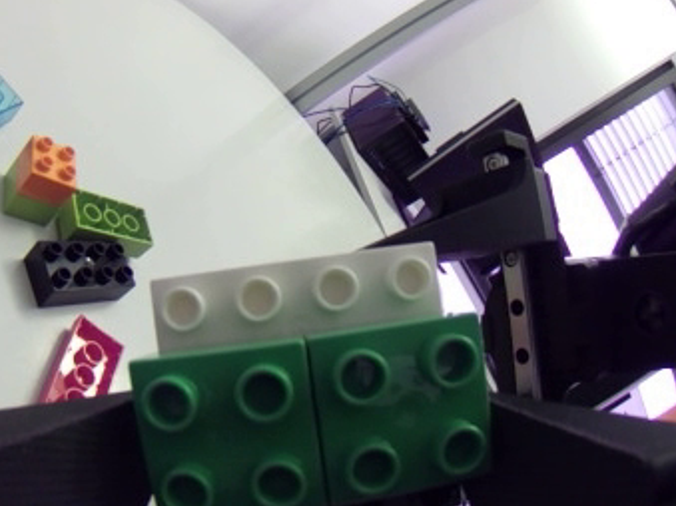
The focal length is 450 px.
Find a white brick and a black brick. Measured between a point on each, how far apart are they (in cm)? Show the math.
White brick: at (296, 295), depth ≈ 9.1 cm
Black brick: at (78, 267), depth ≈ 23.1 cm
Offset in the image plane ≈ 12.5 cm
Depth offset = 23.1 − 9.1 = 14.0 cm
Distance = √(offset in the image plane² + depth offset²) = √(12.5² + 14.0²) = 18.8 cm
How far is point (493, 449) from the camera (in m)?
0.08
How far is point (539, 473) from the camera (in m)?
0.06
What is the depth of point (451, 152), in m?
1.29
